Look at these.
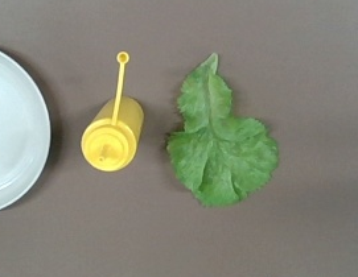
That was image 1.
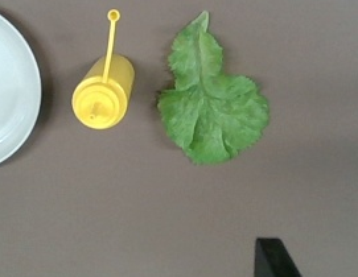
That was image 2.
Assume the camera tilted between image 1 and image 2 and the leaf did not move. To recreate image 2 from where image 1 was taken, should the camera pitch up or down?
Down.

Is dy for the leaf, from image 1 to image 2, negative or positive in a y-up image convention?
Positive.

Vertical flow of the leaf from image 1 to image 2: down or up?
Up.

